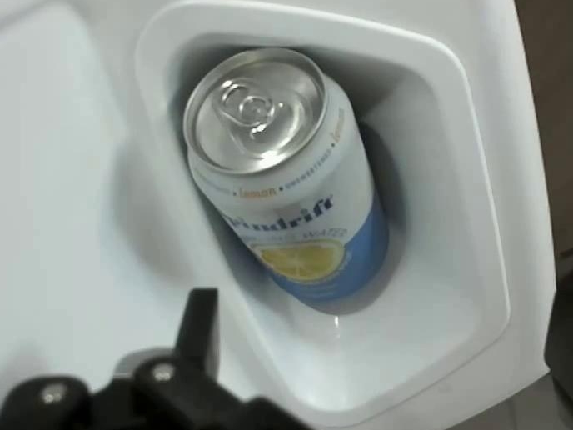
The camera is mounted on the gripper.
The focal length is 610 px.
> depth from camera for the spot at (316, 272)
286 millimeters
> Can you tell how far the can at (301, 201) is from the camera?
242 millimeters
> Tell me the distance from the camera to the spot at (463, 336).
303 millimeters
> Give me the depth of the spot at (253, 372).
302 millimeters
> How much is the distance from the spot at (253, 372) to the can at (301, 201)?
106 millimeters
